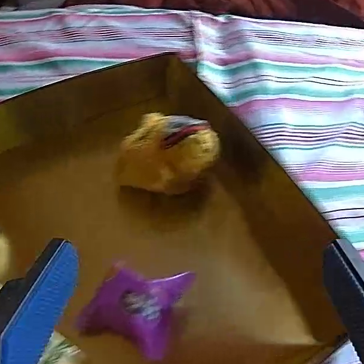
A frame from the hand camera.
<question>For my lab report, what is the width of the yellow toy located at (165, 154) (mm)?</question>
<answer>71</answer>
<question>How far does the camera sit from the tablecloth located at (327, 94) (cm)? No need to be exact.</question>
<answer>39</answer>
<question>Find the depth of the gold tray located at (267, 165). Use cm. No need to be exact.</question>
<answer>25</answer>
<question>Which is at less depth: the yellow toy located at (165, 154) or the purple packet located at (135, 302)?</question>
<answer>purple packet</answer>
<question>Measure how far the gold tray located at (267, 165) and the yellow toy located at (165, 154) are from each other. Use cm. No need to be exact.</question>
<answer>7</answer>
